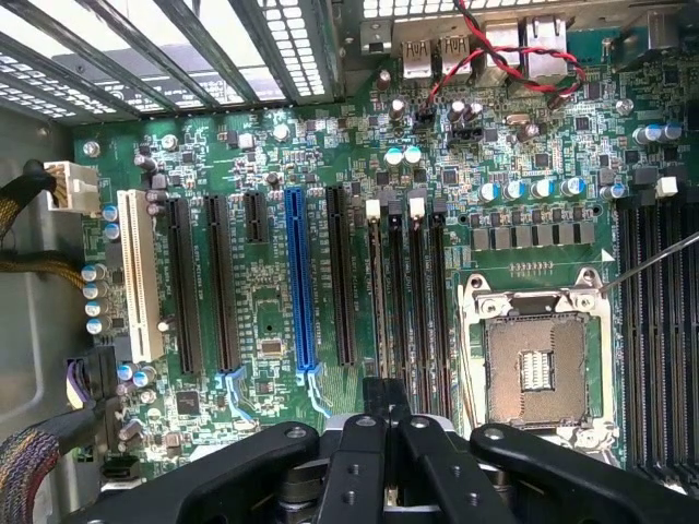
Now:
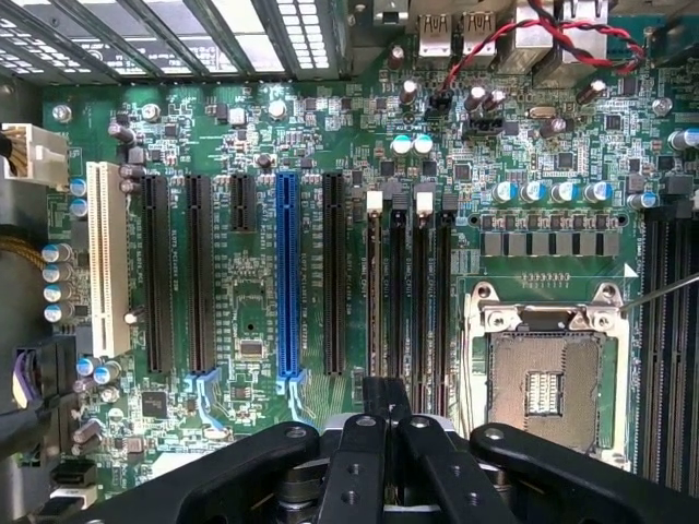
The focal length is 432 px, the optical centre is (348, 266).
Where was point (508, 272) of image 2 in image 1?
[497, 264]
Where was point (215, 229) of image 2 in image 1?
[233, 242]
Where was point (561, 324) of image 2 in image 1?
[548, 308]
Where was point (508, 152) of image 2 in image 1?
[489, 156]
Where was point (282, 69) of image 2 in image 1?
[283, 96]
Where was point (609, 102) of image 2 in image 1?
[577, 105]
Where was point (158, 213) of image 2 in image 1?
[182, 231]
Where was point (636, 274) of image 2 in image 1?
[612, 258]
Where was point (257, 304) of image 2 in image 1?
[274, 306]
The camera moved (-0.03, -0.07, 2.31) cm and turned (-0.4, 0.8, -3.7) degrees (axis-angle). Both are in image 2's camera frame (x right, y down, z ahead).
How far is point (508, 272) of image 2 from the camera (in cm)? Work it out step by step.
Match in image 1: (497, 264)
Lens distortion: small
Without the rotation = (497, 264) rotated by (0.4, -0.8, 3.7) degrees = (490, 270)
Shift in x = 490 − 508 = -18 px
Pixels from centre = 490 − 348 = 142 px
Depth = (focal length × move right − pixels from centre × move ahead) / shift = (432 × (-0.03) − 142 × 2.31) / (-18) = (-12.96 − 328.02) / (-18) = -340.98 / (-18) = 18.9 cm
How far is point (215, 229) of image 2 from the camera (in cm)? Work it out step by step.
Match in image 1: (233, 242)
Lens distortion: small
Without the rotation = (233, 242) rotated by (0.4, -0.8, 3.7) degrees = (228, 231)
Shift in x = 228 − 215 = 13 px
Pixels from centre = 228 − 348 = -120 px
Depth = (focal length × move right − pixels from centre × move ahead) / shift = (432 × (-0.03) − (-120) × 2.31) / 13 = (-12.96 − (-277.2)) / 13 = 264.24 / 13 = 20.3 cm
